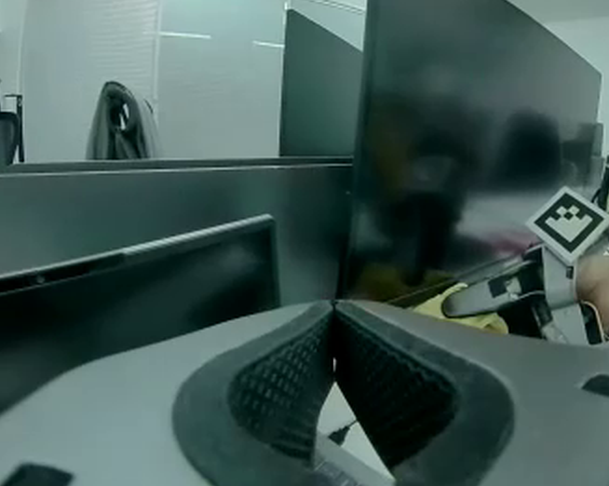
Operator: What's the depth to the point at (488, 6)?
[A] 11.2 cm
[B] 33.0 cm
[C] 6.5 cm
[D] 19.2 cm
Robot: [D] 19.2 cm
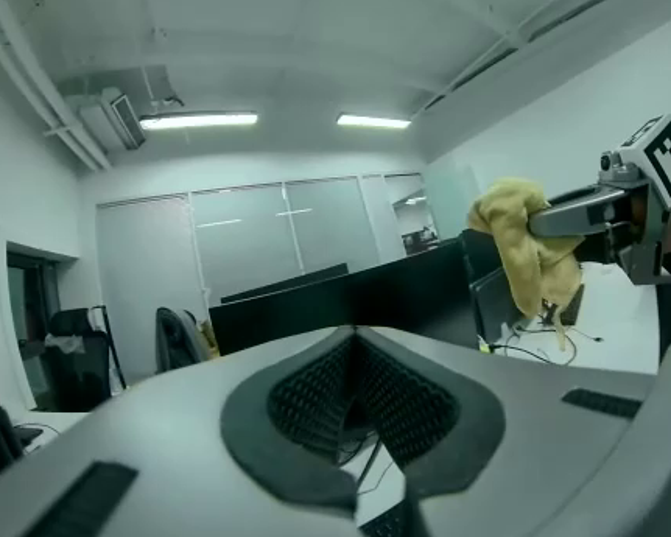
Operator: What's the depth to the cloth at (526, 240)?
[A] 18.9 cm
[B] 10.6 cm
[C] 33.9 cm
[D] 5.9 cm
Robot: [A] 18.9 cm
